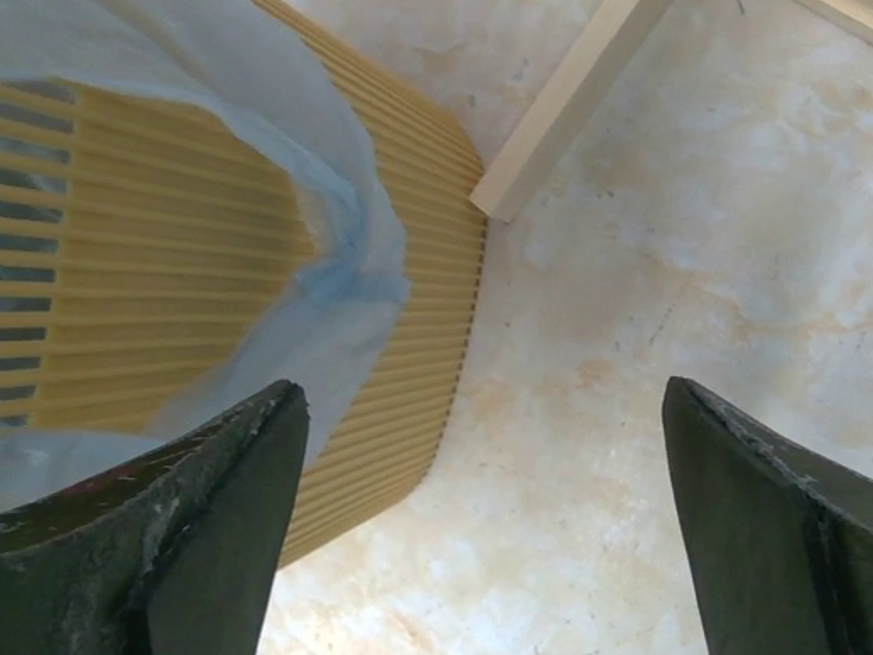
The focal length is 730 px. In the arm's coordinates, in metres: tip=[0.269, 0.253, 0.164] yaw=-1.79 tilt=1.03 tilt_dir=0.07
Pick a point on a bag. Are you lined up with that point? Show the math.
Bag: at (41, 2)
Spot straight below the gripper: (653, 382)
Offset right in the picture ~ -0.055 m
Offset up in the picture ~ 0.067 m
Picture right, in the arm's axes = (cos(yaw), sin(yaw)) = (cos(-1.79), sin(-1.79)) = (-0.217, -0.976)
Picture up, in the arm's axes = (-sin(yaw), cos(yaw)) = (0.976, -0.217)
Move = offset right * picture right + offset up * picture up = -0.055 * (-0.217, -0.976) + 0.067 * (0.976, -0.217) = (0.077, 0.039) m
Target = tip + move = (0.269, 0.253) + (0.077, 0.039) = (0.346, 0.292) m
Length of the move = sqrt(0.077**2 + 0.039**2) = 0.086 m
Lined up (within 0.02 m)? 0.086 >= 0.02, so no
